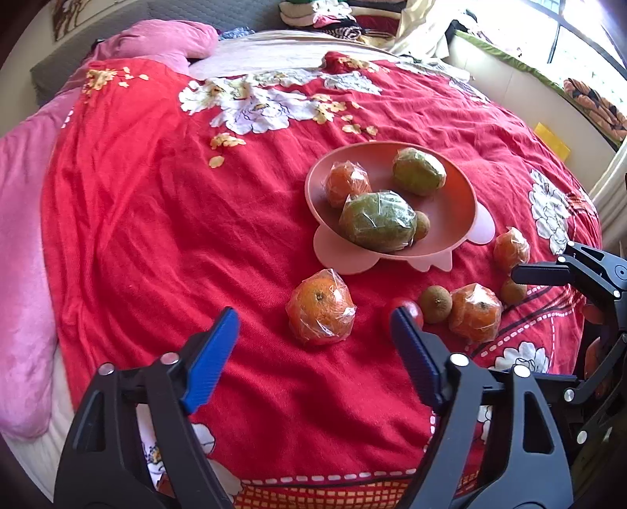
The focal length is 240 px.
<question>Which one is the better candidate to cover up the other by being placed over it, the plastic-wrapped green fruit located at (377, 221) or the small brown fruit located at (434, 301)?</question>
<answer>the plastic-wrapped green fruit</answer>
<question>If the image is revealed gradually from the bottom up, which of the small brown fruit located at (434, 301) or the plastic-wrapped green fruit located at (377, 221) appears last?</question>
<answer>the plastic-wrapped green fruit</answer>
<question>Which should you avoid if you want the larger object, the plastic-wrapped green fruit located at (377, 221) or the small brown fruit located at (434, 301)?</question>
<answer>the small brown fruit</answer>
